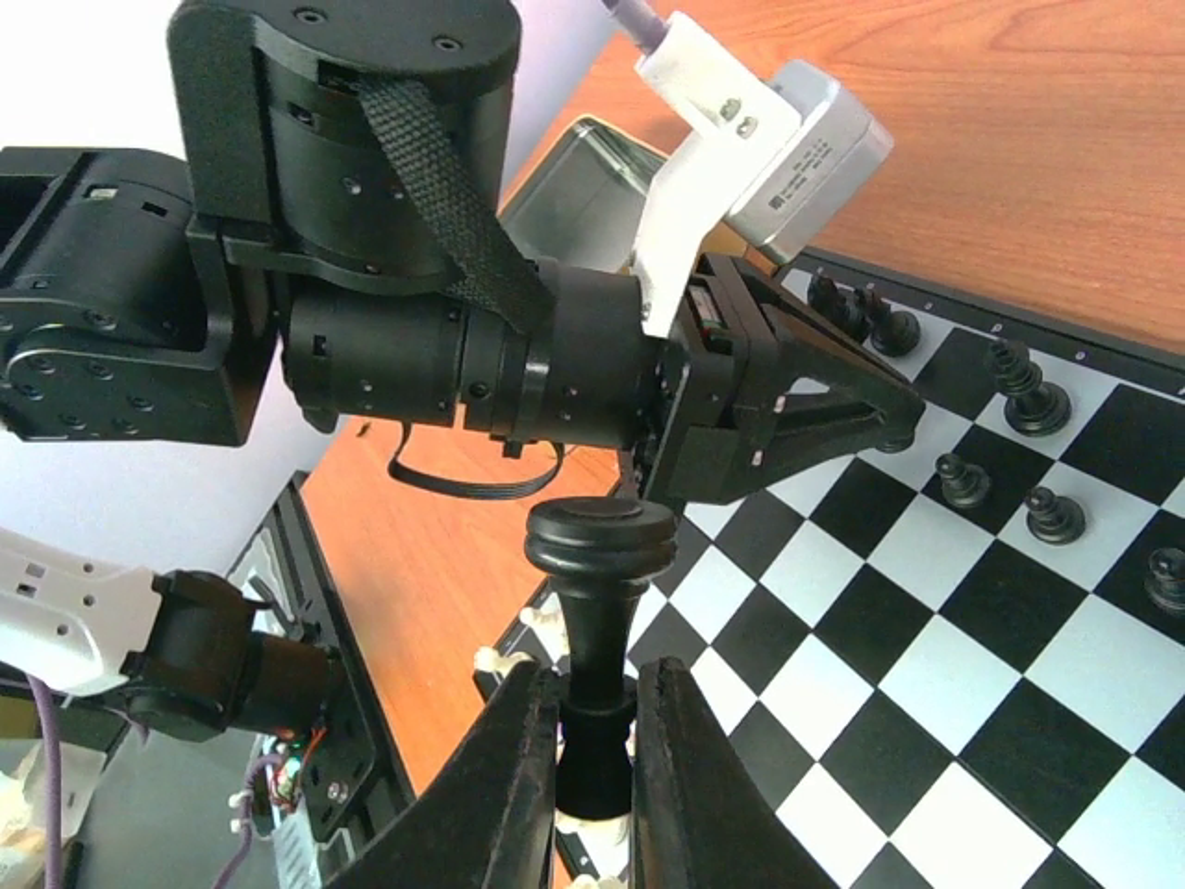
How wide is the small black pawn located at (1056,517), for grasping purposes? Give it in inches. Format: JSON
=> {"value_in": 0.7}
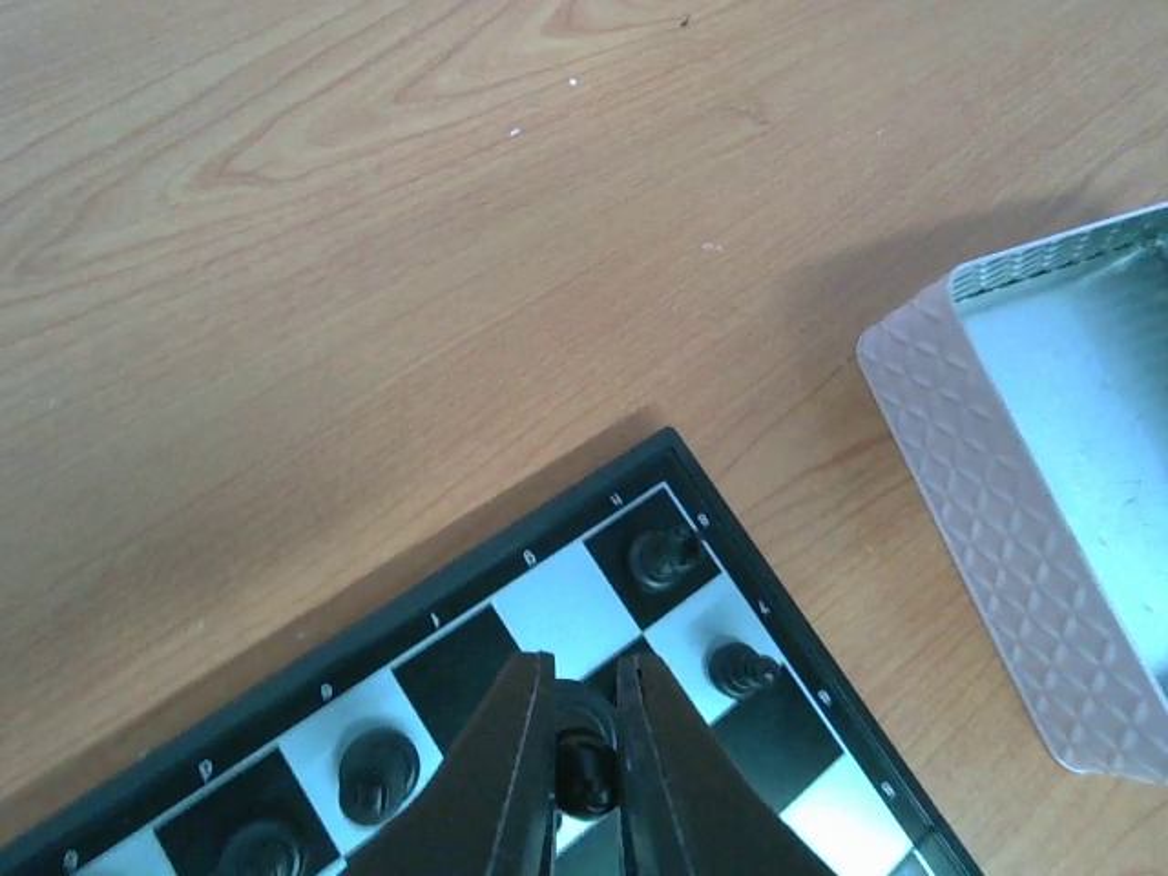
How wide is the black pawn located at (740,670), for grasping purposes? Give it in inches. Format: JSON
=> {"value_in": 0.7}
